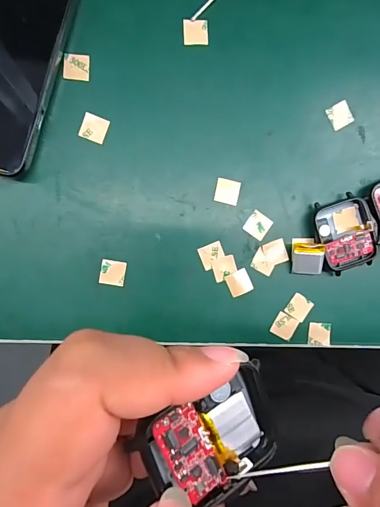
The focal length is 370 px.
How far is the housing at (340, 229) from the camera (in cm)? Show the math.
Endpoints: (296, 246), (376, 246)
True span ~ 5.3 cm
Apparent span = 376 - 296 = 80 px
Distance = focal length * true span / apparent span = 370 * 5.3 / 80 = 24.5 cm
